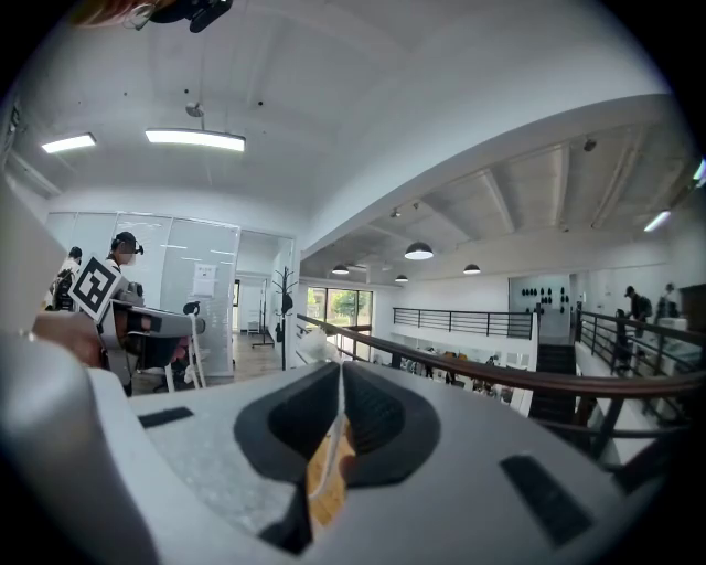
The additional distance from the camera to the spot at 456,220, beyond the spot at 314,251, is 1.20 meters.
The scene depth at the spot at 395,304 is 8.67 meters.
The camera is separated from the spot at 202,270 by 2.05 meters.
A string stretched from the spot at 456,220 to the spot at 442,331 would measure 4.43 meters.
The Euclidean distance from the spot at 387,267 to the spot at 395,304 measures 3.17 meters.
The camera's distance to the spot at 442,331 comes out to 6.16 meters.
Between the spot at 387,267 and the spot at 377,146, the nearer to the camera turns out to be the spot at 377,146.
